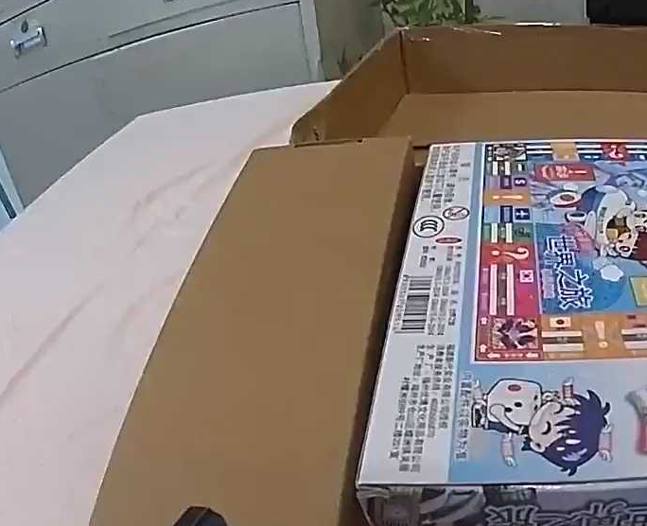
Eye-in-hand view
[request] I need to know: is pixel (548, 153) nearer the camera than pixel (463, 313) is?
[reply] No
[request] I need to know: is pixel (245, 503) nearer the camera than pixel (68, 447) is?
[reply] Yes
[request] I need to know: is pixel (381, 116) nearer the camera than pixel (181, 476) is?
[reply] No
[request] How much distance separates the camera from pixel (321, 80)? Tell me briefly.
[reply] Close to 92.1 cm.
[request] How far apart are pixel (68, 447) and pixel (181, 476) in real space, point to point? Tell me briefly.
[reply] About 17.2 cm.
